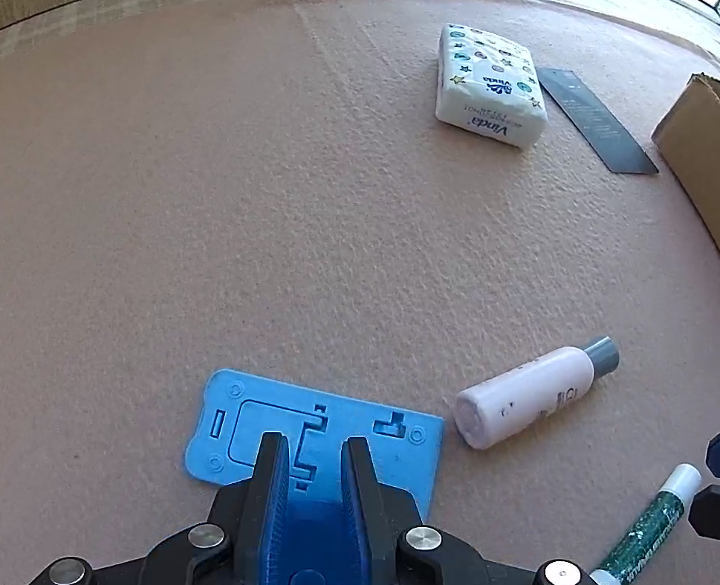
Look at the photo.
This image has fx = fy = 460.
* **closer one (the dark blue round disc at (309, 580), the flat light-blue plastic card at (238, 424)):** dark blue round disc
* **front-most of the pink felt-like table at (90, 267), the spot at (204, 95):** pink felt-like table at (90, 267)
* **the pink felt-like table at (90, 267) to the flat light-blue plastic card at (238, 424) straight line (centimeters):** 8.7
